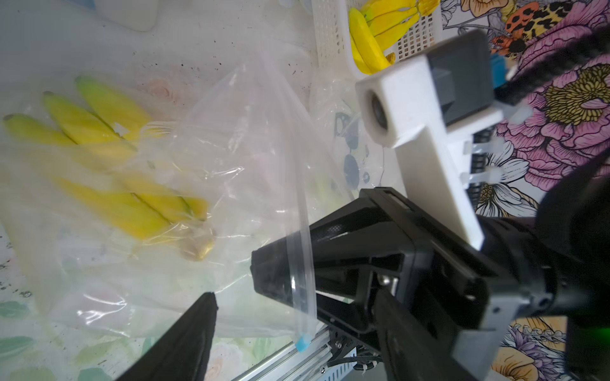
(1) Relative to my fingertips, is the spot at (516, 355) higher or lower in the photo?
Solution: Lower.
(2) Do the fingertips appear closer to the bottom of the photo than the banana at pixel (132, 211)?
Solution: Yes.
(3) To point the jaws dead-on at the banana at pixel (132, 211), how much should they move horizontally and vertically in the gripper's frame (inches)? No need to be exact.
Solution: 8 in left, then 2 in down.
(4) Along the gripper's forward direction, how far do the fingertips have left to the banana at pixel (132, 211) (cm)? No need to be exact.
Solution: 14 cm.
